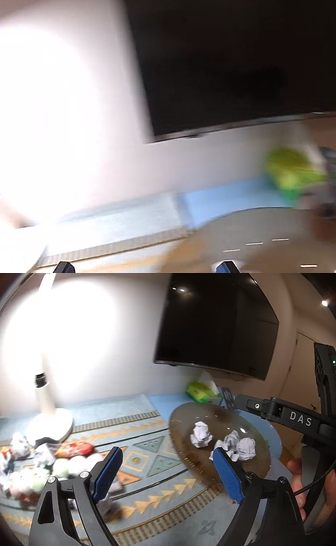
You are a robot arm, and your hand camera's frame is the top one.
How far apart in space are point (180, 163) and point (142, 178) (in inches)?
3.02

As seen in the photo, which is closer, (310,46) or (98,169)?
(310,46)

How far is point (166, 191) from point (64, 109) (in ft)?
0.79

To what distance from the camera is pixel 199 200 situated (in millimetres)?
447

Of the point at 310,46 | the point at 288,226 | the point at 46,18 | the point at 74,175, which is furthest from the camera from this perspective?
the point at 74,175

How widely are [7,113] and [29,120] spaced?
0.04 metres

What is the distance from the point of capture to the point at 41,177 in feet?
1.39

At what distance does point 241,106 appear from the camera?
33.0 centimetres

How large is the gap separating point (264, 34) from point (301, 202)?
266 millimetres

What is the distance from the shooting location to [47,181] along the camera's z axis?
1.400 feet

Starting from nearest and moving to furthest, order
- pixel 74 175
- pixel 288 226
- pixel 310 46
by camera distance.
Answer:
pixel 288 226 → pixel 310 46 → pixel 74 175

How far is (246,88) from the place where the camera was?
32.3 cm

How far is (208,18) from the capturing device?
0.29 metres

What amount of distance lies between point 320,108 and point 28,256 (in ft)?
1.77

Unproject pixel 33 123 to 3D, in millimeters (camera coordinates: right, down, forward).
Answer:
(-231, -33, 394)

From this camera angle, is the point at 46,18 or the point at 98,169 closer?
the point at 46,18

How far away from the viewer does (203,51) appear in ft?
0.99

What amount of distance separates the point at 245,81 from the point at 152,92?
12.3cm

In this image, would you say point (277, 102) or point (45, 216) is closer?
point (277, 102)

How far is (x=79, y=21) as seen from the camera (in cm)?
35.5

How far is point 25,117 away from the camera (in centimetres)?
38.8

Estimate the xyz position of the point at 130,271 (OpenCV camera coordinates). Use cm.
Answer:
(-5.1, 18.7, 31.1)

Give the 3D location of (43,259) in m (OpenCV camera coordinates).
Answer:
(-0.214, 0.201, 0.353)
